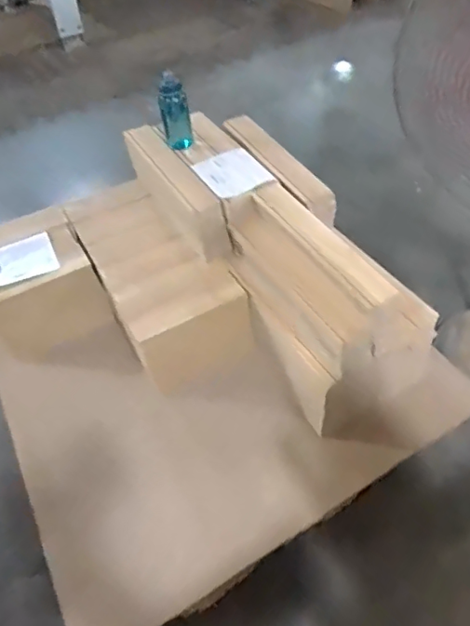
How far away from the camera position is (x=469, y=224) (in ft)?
6.333

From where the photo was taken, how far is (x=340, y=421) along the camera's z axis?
1421mm

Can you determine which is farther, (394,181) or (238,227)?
(394,181)

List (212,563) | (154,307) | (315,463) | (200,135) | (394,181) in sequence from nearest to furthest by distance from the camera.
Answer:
(212,563)
(315,463)
(154,307)
(200,135)
(394,181)

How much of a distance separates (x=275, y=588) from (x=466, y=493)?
534 millimetres

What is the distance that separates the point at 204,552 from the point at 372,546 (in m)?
0.414

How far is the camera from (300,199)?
152.2 centimetres

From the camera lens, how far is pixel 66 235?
1.679m

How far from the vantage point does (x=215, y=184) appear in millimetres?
1535

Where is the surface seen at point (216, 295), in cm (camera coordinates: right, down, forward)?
(-5.0, -5.2, 153.9)

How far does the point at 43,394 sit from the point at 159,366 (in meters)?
0.306

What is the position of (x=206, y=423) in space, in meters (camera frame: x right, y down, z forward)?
(-0.073, 0.289, 1.490)

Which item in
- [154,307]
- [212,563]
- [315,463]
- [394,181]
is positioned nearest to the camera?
[212,563]

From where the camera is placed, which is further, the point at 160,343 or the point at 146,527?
the point at 160,343

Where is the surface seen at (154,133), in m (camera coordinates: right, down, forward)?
(-0.260, -0.587, 1.759)

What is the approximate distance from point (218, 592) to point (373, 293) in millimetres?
740

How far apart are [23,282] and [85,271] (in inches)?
6.49

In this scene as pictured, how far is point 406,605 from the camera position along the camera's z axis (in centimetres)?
132.2

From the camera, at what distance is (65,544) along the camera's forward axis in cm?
136.7

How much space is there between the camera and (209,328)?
5.010 feet

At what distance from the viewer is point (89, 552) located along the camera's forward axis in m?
1.344

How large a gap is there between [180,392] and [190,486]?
24.8 centimetres
